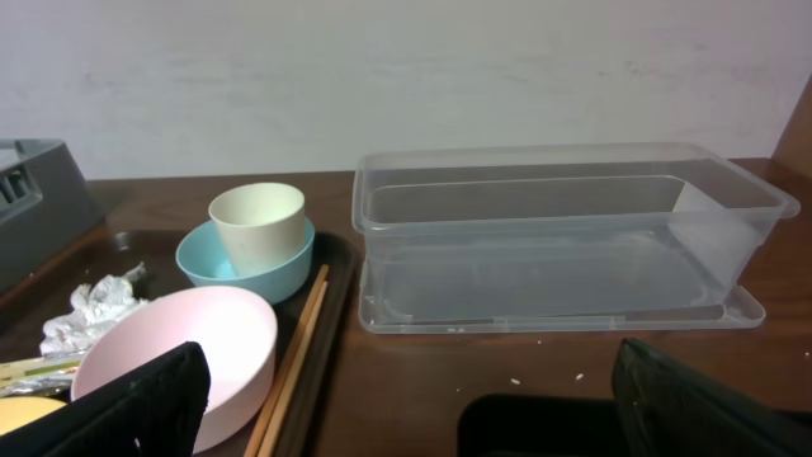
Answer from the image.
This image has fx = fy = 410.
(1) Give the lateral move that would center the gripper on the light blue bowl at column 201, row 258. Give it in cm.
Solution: For the light blue bowl at column 201, row 258: 18.1 centimeters left.
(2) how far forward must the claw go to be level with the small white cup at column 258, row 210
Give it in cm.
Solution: 27.0 centimeters or so.
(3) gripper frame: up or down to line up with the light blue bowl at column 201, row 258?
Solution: To aim directly at the light blue bowl at column 201, row 258, the end effector must shift, in its own frame, down.
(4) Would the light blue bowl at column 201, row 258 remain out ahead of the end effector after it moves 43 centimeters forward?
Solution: No.
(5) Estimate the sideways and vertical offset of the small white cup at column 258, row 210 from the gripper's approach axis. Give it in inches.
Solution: Aligning the claw with the small white cup at column 258, row 210 in the end effector's frame takes 5.2 inches left and 2.7 inches down.
